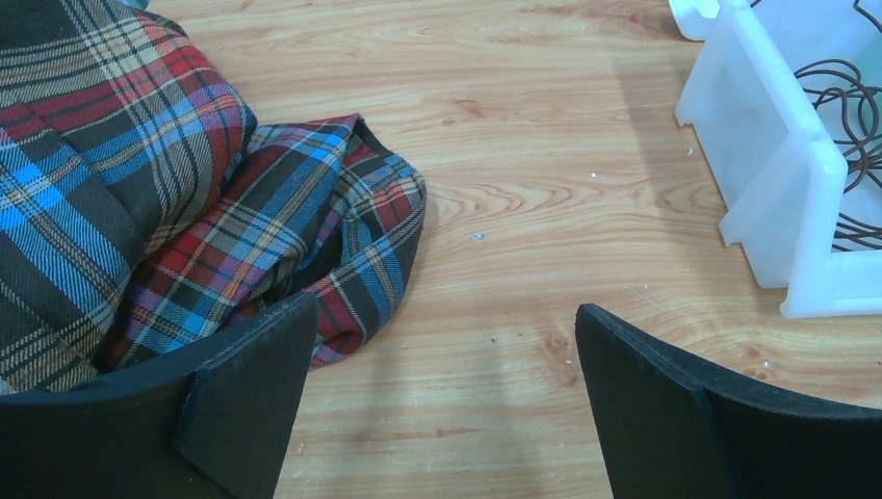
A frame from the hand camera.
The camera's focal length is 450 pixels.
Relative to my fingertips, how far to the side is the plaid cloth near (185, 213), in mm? 109 millimetres to the left.
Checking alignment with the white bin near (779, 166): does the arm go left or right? Right.
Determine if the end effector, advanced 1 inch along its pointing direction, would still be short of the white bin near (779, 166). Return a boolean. True
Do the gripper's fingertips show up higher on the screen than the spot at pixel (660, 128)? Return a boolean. False.
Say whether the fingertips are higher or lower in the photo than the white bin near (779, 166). Lower.
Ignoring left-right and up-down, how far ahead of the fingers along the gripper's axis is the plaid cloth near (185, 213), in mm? 47 millimetres.
